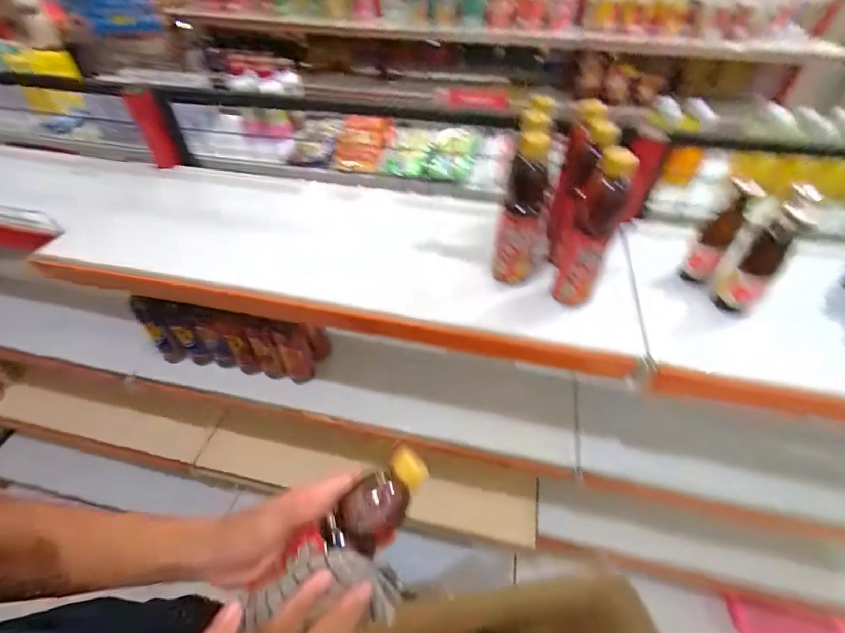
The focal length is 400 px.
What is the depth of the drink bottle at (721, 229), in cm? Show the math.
Edge pixels: (752, 180), (685, 280)
Physical span ≈ 15.4 cm
Span in the image = sqrt((752 - 685)^2 + (280 - 180)^2) = 120 px
Distance = focal length * physical span / span in the image = 400 * 15.4 / 120 = 51.3 cm
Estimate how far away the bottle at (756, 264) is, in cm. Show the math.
Edge pixels: (802, 210), (725, 310)
Physical span ≈ 15.3 cm
Span in the image = sqrt((802 - 725)^2 + (310 - 210)^2) = 126 px
Distance = focal length * physical span / span in the image = 400 * 15.3 / 126 = 48.6 cm
